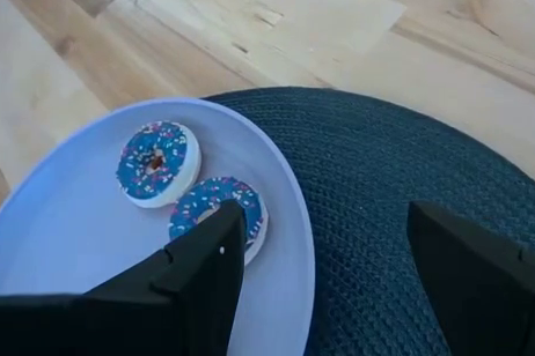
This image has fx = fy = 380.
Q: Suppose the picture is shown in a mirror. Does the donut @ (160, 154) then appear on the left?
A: no
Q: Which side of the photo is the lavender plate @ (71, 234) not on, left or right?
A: right
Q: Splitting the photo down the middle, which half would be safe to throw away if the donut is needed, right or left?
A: right
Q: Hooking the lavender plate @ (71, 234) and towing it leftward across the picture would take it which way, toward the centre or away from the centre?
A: away from the centre
